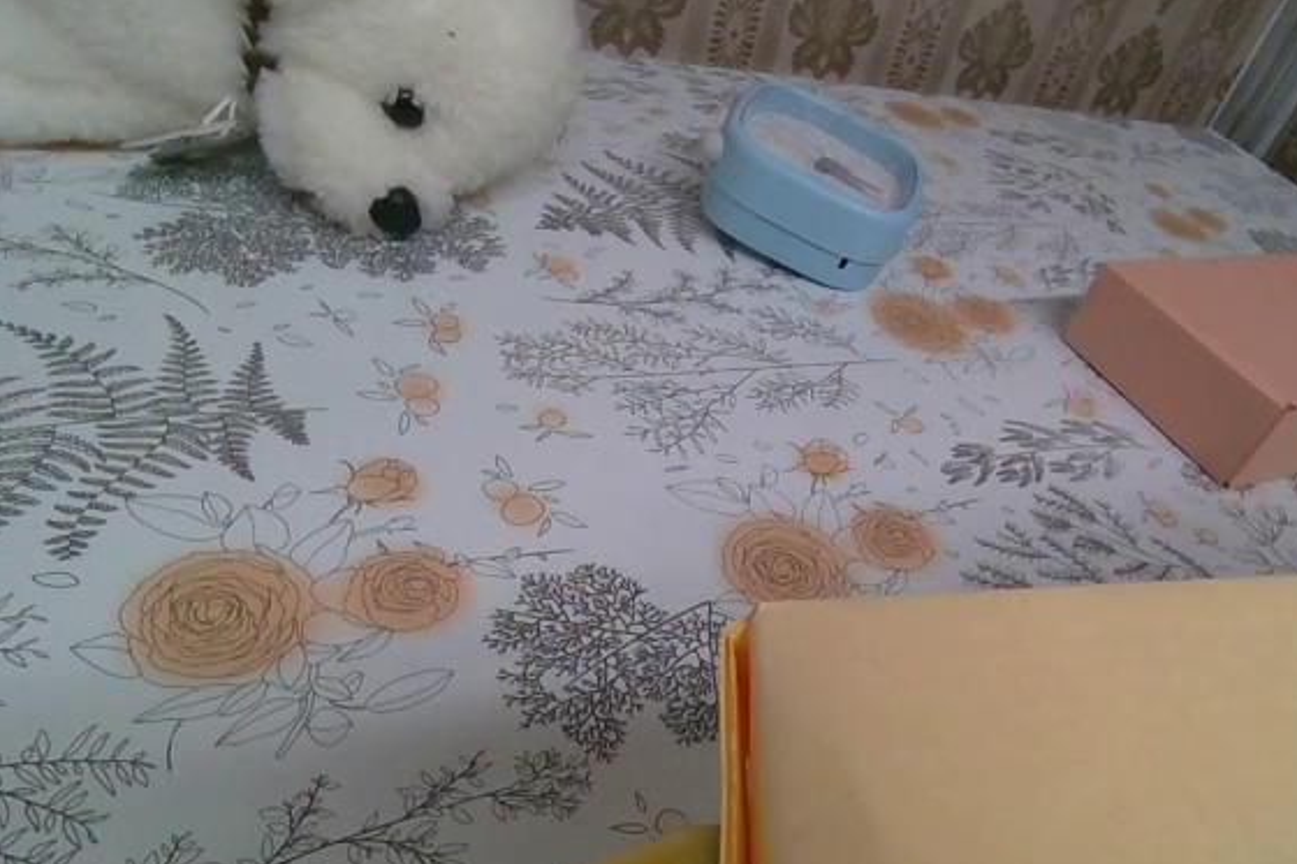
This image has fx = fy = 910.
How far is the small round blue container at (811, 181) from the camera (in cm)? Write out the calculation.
Real size ~ 8.5 cm
Edges: (723, 140), (907, 233)
Size in pixels = sqrt((907 - 723)**2 + (233 - 140)**2) = 206 px
Depth = focal length * real size / size in pixels = 910 * 8.5 / 206 = 37.5 cm
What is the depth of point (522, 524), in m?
0.253
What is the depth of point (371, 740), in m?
0.198
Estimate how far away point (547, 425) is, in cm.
28.5
